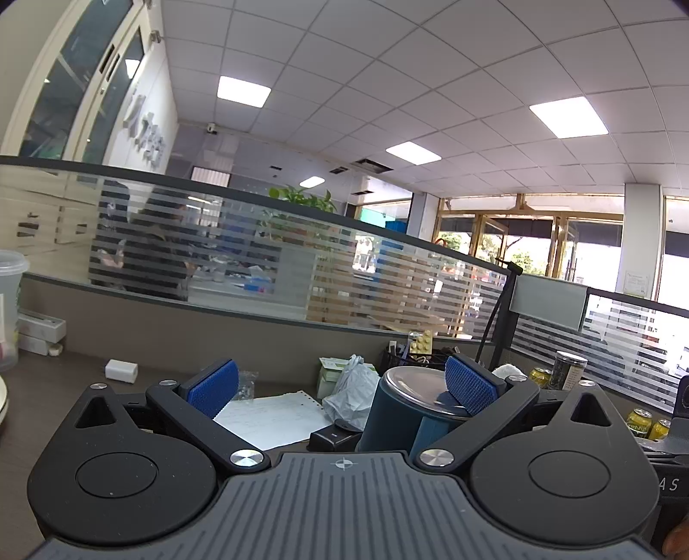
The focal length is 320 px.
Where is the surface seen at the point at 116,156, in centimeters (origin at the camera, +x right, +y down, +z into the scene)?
(-172.3, -101.0, 183.8)

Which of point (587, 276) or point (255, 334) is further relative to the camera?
point (587, 276)

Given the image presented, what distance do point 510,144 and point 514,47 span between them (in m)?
1.475

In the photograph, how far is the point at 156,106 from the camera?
2373mm

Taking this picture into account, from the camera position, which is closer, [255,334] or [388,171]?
[255,334]

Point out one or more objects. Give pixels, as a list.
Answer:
- dark blue container (401,409)

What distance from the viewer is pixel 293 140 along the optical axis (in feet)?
13.572

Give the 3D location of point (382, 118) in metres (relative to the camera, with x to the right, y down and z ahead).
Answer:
(0.400, -1.744, 2.954)

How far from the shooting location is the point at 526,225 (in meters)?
4.004

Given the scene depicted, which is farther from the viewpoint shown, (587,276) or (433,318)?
(587,276)

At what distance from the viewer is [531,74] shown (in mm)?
1517

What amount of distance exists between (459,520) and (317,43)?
101.13 inches

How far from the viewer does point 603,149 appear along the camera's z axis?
1.933 metres

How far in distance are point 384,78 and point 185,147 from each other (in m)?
3.179

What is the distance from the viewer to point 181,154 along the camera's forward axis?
3945mm

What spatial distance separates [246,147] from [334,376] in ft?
15.144

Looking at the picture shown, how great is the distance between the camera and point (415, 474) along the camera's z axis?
56mm

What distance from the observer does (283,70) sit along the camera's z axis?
2.294m
